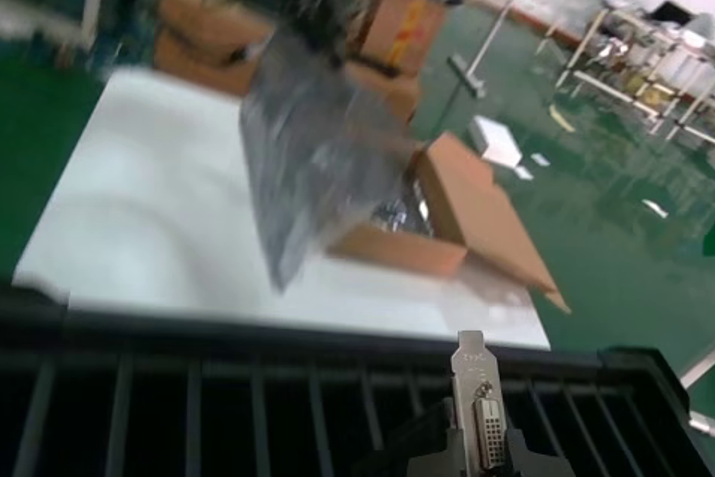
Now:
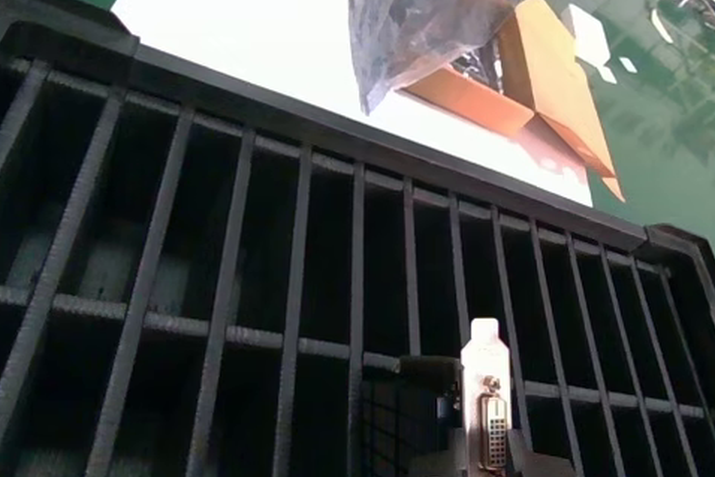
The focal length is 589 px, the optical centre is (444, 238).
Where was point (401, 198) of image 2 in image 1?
[359, 388]
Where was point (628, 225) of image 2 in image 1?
[583, 355]
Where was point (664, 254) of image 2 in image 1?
[623, 374]
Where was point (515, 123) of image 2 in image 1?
[450, 263]
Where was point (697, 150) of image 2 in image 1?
[621, 221]
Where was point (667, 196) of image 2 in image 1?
[606, 275]
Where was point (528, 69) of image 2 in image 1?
[453, 208]
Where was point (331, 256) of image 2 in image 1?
[298, 468]
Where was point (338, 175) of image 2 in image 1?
[291, 381]
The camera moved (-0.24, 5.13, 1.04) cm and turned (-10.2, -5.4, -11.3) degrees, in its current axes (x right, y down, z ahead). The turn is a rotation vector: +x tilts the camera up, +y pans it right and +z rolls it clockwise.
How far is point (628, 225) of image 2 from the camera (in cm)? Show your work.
Same point in image 1: (583, 355)
Lens distortion: small
With the camera's turn undone = (583, 355) rotated by (10.2, 5.4, 11.3) degrees = (623, 281)
Parallax in y = 281 - 225 = 56 px
Pixels from centre = 281 - 238 = 43 px
Depth = (focal length * move down - pixels from centre * move ahead) / parallax = (589 * 5.13 - 43 * 1.04) / 56 = (3021.57 - 44.72) / 56 = 2976.85 / 56 = 53.2 cm
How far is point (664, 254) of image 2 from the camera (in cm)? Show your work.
Same point in image 1: (623, 374)
Lens distortion: small
With the camera's turn undone = (623, 374) rotated by (10.2, 5.4, 11.3) degrees = (659, 308)
Parallax in y = 308 - 254 = 54 px
Pixels from centre = 308 - 238 = 70 px
Depth = (focal length * move down - pixels from centre * move ahead) / parallax = (589 * 5.13 - 70 * 1.04) / 54 = (3021.57 - 72.8) / 54 = 2948.77 / 54 = 54.6 cm
